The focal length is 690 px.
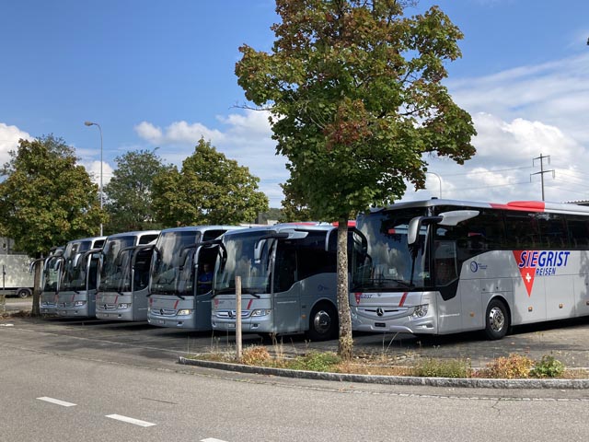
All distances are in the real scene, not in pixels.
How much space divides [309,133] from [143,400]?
20.0 feet

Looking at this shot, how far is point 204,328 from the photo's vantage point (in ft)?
65.0

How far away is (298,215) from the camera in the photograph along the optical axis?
37938 millimetres

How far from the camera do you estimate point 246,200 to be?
1542 inches

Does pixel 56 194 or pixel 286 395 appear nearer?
pixel 286 395

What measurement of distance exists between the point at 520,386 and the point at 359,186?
4960 mm

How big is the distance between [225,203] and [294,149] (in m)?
25.4

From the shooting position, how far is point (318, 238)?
18.7m

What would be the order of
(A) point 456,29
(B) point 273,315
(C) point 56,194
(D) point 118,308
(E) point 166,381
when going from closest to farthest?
(E) point 166,381, (A) point 456,29, (B) point 273,315, (D) point 118,308, (C) point 56,194

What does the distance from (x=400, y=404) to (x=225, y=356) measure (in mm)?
5470

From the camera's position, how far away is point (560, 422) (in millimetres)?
7559

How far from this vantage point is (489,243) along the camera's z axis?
16328 mm

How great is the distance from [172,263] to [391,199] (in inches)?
359

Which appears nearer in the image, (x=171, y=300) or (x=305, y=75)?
(x=305, y=75)

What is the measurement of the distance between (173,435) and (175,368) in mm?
6159

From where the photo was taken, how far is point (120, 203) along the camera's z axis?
231ft

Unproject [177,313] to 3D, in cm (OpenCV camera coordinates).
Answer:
(-337, 266, 1978)

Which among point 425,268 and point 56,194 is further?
point 56,194

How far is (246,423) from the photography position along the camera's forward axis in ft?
25.7

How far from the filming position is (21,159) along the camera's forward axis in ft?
95.0

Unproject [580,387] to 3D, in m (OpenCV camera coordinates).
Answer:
(4.02, 2.34, 9.69)

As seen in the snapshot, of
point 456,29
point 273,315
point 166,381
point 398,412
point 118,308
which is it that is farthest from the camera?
point 118,308

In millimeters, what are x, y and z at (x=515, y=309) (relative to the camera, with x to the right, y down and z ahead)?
(5408, 2170, 16812)
